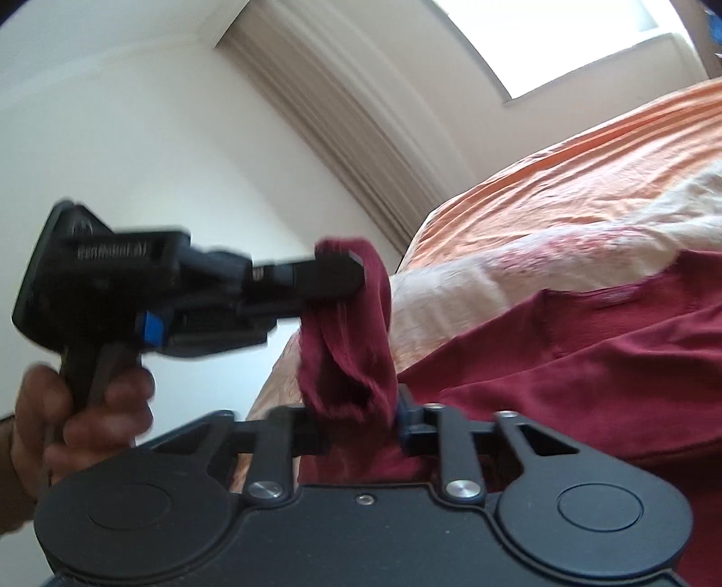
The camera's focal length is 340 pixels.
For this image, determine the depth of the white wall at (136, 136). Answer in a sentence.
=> Relative to the camera, the white wall at (136, 136) sits at a depth of 131.8 centimeters.
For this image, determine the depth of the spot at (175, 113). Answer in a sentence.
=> Relative to the camera, the spot at (175, 113) sits at a depth of 153.6 centimeters.
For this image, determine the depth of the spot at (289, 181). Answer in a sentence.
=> Relative to the camera, the spot at (289, 181) sits at a depth of 205.6 centimeters.
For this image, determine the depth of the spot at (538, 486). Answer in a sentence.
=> Relative to the camera, the spot at (538, 486) sits at a depth of 5.6 centimeters.
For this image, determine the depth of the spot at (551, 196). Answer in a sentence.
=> Relative to the camera, the spot at (551, 196) sits at a depth of 75.8 centimeters.
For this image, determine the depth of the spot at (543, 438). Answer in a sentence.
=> Relative to the camera, the spot at (543, 438) sits at a depth of 7.6 centimeters.
